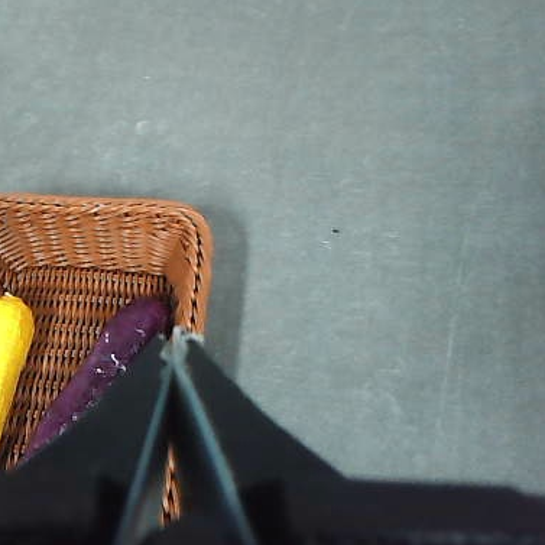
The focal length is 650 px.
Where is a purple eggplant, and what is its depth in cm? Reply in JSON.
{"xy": [96, 372], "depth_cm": 41.2}
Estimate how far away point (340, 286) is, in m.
0.482
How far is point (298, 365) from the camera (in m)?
0.457
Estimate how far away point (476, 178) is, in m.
0.513
